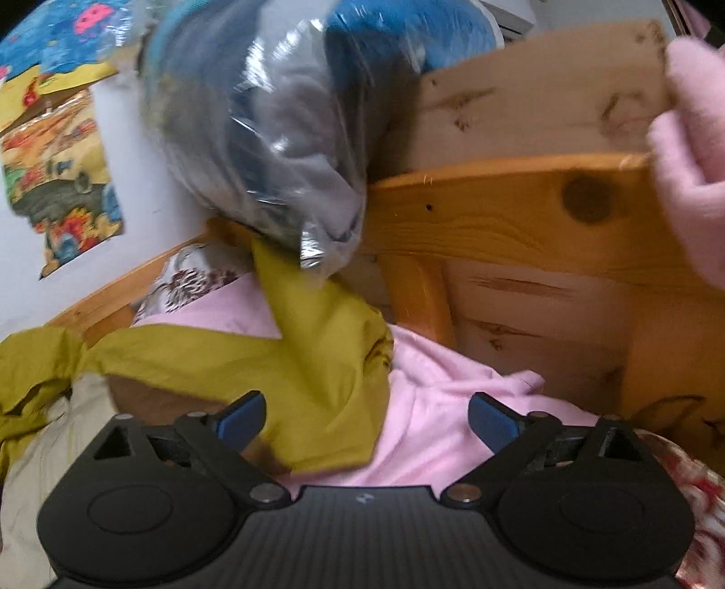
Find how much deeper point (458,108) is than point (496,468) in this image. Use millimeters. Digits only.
103
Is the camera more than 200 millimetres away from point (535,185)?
No.
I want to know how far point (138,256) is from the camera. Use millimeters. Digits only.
575
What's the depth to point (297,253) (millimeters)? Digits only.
191
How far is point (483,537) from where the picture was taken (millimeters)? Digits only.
43
